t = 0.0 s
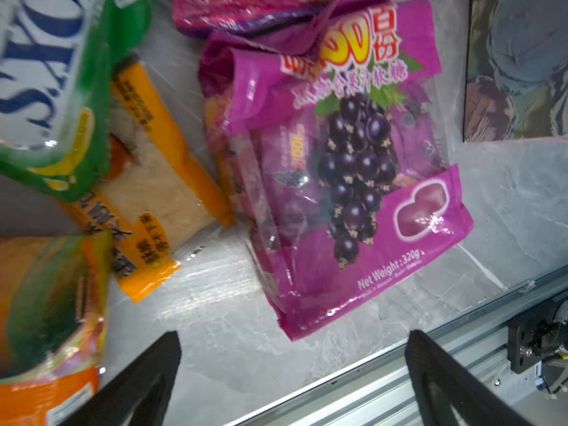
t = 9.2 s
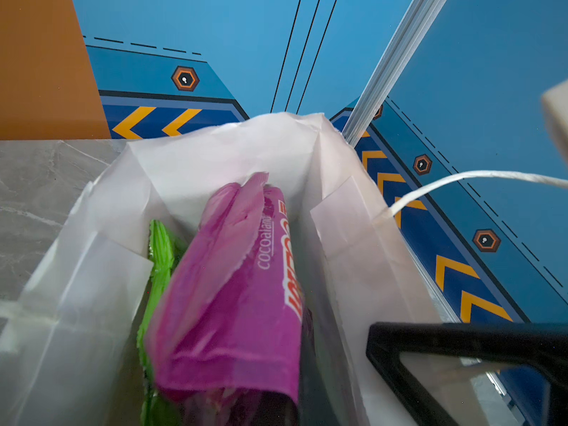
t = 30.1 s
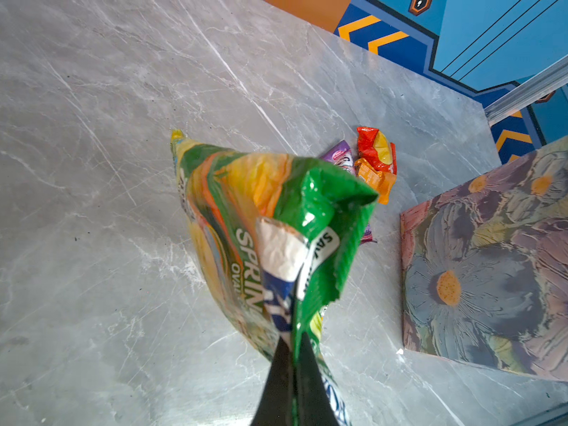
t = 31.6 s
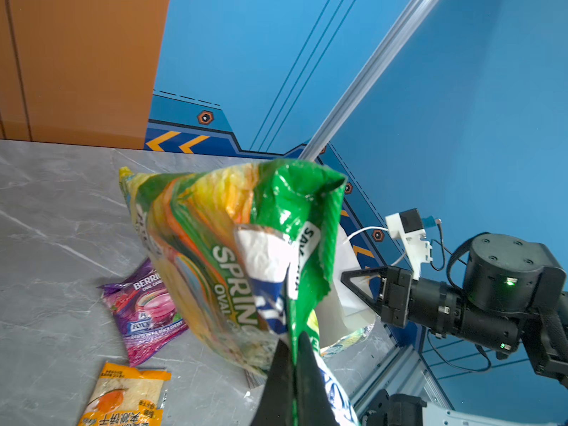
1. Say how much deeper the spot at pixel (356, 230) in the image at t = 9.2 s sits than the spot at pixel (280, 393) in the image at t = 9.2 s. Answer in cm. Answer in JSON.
{"estimate_cm": 7}
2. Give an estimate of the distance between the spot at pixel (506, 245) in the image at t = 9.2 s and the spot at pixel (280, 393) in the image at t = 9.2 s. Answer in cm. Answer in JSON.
{"estimate_cm": 55}
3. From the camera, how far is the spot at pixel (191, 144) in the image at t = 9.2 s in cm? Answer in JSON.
{"estimate_cm": 15}
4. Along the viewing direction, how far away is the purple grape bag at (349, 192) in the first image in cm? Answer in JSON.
{"estimate_cm": 12}
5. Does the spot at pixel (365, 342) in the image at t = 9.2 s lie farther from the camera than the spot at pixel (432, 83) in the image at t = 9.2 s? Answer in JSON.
{"estimate": false}
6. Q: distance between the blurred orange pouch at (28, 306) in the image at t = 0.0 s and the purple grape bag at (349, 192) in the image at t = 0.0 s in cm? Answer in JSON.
{"estimate_cm": 16}
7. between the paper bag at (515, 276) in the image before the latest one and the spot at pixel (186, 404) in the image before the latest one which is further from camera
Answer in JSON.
{"estimate": "spot at pixel (186, 404) in the image before the latest one"}
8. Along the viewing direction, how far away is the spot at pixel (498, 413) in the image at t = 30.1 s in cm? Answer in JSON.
{"estimate_cm": 39}
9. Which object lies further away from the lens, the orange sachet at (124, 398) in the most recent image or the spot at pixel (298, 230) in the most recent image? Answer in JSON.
{"estimate": "orange sachet at (124, 398) in the most recent image"}
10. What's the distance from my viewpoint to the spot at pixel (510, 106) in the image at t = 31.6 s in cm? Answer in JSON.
{"estimate_cm": 54}
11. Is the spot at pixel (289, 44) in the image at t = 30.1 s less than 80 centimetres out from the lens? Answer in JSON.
{"estimate": true}
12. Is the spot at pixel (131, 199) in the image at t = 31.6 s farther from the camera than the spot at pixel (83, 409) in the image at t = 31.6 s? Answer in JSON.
{"estimate": false}
